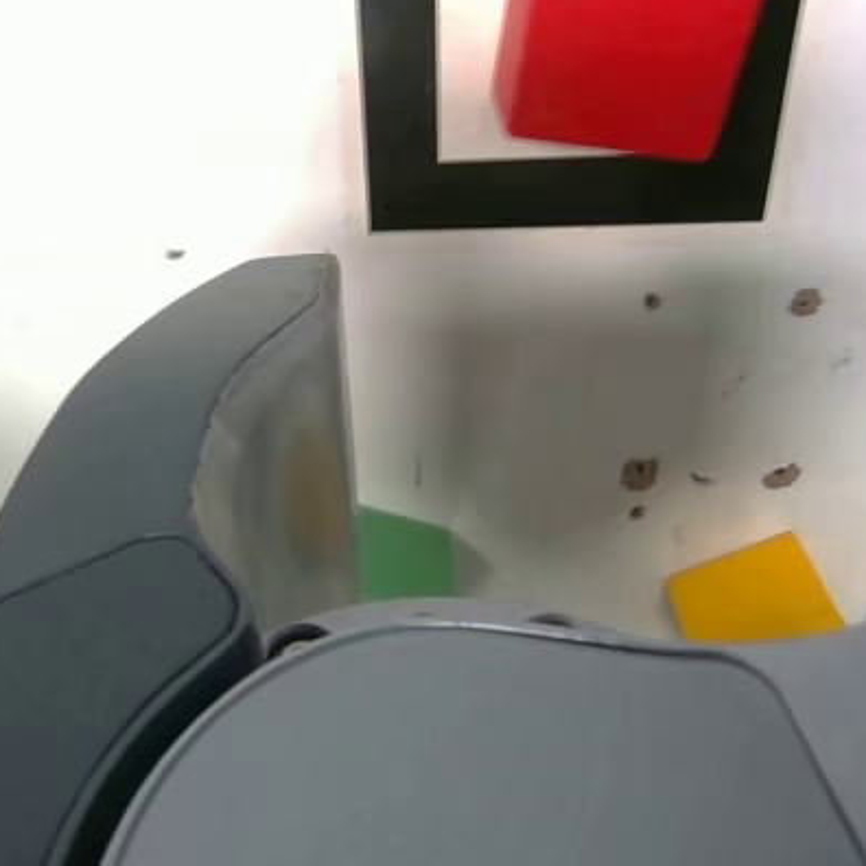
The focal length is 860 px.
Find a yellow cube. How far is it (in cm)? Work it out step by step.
Location: (762, 591)
Edges: (679, 625), (818, 579)
Span in the image = √((818 − 679)² + (625 − 579)²) = 146 px
Physical span ≈ 4.1 cm
Depth = focal length × physical span / span in the image = 860 × 4.1 / 146 = 24.2 cm
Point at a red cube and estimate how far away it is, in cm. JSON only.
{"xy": [630, 18], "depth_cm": 15.5}
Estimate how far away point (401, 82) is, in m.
0.202
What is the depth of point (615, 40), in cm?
15.7
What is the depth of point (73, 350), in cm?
24.8
